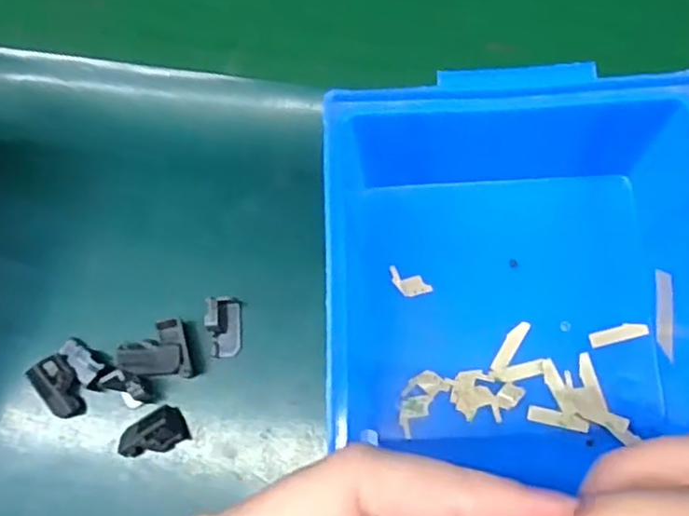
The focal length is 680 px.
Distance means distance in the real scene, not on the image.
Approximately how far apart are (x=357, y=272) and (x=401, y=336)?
2.9cm

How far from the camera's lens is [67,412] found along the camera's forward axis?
25.6cm

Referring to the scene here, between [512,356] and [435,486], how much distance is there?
12.0cm

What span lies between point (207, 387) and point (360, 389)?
0.195ft

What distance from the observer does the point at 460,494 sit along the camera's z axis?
0.434ft

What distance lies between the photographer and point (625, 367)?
238 mm

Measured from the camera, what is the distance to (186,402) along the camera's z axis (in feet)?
0.849

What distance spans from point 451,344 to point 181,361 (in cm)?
10.0

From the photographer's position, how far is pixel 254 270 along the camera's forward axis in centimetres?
27.2

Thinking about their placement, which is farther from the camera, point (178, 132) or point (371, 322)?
point (178, 132)

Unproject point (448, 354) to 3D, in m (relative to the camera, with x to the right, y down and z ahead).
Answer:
(0.039, 0.036, 0.248)

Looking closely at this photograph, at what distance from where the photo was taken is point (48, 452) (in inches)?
10.07

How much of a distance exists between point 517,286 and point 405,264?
1.70 inches

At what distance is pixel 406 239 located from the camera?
0.855 ft

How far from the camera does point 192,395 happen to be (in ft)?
0.853

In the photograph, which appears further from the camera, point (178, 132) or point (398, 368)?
point (178, 132)

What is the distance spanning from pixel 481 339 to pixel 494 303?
0.015m

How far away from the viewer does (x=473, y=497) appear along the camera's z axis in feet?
0.434

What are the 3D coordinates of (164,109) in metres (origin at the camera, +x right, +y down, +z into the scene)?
(-0.072, -0.060, 0.288)

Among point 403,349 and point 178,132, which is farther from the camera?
point 178,132

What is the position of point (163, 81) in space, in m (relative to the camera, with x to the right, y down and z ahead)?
(-0.073, -0.072, 0.294)
